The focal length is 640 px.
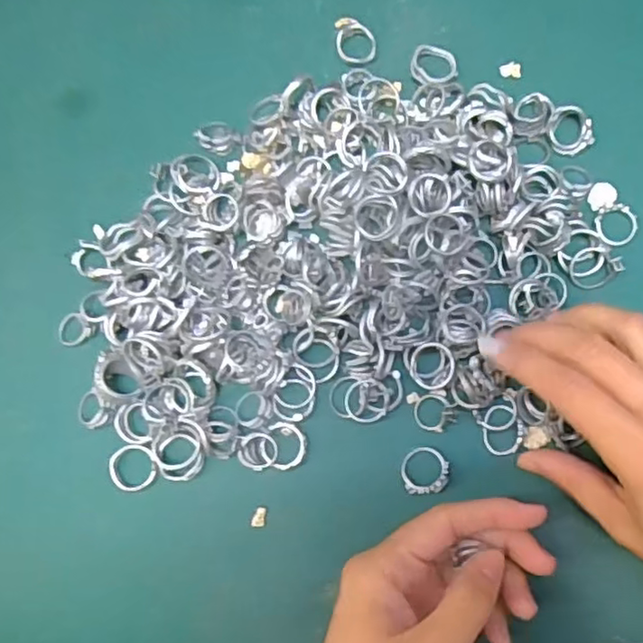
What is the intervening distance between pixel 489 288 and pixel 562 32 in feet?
0.449

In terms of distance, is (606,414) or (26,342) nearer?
(606,414)

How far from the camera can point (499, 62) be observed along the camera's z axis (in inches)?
12.96

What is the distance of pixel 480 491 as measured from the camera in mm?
290

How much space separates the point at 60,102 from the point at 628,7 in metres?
0.291

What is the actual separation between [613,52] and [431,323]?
166 millimetres

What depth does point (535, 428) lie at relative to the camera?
284mm

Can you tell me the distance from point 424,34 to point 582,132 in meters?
0.096

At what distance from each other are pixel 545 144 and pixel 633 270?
7.6 cm

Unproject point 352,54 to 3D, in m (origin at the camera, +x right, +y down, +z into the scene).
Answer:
(0.018, -0.134, 0.341)

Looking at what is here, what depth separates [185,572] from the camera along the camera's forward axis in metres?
0.308

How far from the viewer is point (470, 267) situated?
299 mm

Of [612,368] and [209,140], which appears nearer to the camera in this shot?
[612,368]

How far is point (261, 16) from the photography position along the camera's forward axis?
0.354 metres

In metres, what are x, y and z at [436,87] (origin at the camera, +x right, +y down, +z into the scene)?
(0.059, -0.115, 0.326)

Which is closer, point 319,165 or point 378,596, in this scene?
point 378,596

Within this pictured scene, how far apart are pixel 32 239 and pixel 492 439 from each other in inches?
9.78

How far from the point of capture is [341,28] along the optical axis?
1.127 feet

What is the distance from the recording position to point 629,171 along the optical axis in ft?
0.995

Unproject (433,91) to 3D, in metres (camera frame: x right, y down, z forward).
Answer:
(0.057, -0.113, 0.326)

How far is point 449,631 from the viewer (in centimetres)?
21.3

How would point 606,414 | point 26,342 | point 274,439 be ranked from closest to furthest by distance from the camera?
point 606,414 → point 274,439 → point 26,342

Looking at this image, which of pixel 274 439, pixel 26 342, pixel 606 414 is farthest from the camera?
pixel 26 342
